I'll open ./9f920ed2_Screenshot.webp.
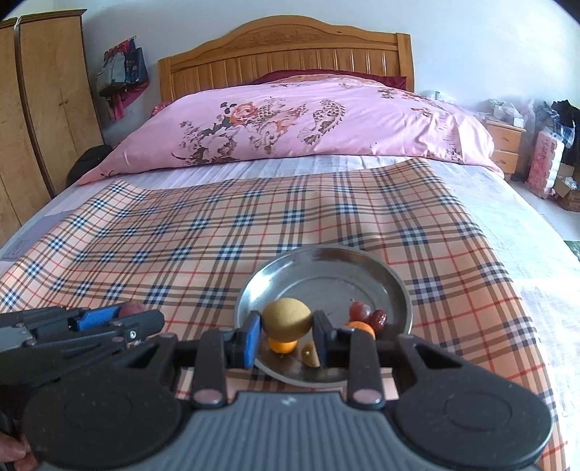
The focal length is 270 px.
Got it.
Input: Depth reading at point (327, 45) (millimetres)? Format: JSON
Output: {"estimate_mm": 1486}
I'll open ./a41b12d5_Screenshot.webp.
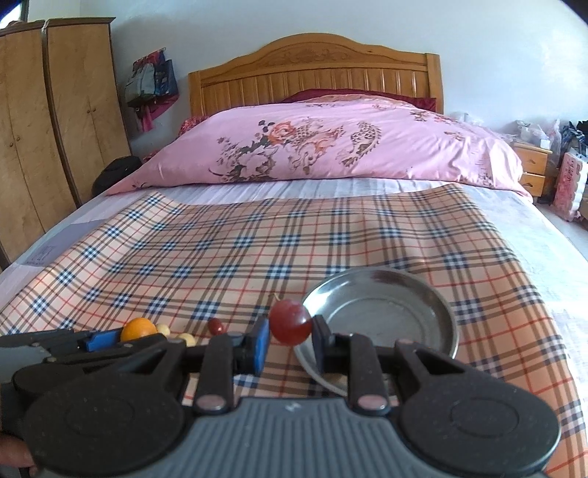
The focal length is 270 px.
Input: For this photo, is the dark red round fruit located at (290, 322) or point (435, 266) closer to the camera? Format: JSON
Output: {"estimate": "dark red round fruit located at (290, 322)"}
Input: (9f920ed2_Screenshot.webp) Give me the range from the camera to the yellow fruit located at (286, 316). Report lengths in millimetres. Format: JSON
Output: {"estimate_mm": 133}
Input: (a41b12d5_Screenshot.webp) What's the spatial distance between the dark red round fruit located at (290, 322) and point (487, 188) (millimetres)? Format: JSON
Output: {"estimate_mm": 975}
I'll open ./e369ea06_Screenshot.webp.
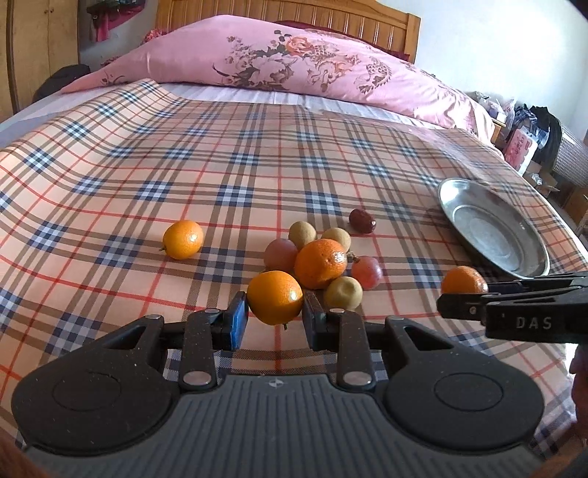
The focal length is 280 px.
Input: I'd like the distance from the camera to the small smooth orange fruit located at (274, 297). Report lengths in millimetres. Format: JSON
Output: {"estimate_mm": 135}
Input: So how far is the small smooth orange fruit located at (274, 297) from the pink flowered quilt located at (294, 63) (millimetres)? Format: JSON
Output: {"estimate_mm": 796}
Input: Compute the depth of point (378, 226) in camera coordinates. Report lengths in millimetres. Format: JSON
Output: {"estimate_mm": 290}
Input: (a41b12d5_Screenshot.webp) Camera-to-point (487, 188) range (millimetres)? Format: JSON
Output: {"estimate_mm": 768}
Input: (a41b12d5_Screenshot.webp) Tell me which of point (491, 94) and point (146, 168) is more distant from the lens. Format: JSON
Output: {"estimate": "point (491, 94)"}
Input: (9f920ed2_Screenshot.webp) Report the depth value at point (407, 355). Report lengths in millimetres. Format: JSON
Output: {"estimate_mm": 73}
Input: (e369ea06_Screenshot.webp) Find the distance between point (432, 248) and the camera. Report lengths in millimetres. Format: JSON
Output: {"estimate_mm": 273}
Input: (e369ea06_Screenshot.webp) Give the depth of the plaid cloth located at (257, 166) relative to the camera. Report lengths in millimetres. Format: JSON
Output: {"estimate_mm": 366}
